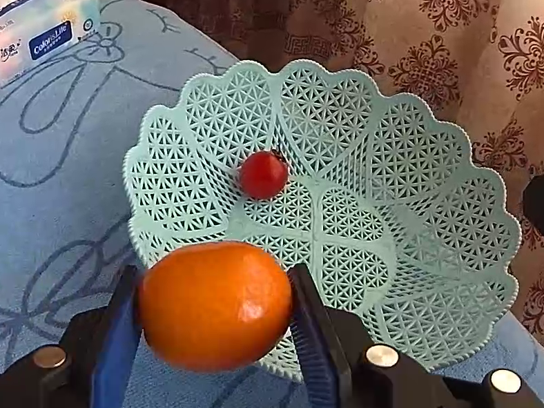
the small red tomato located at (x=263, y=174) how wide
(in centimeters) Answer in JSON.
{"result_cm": 2.8}
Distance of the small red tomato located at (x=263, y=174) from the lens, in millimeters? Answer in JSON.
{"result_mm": 248}
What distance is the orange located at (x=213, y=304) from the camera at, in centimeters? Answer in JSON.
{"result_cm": 9.8}
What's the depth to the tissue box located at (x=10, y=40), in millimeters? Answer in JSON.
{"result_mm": 318}
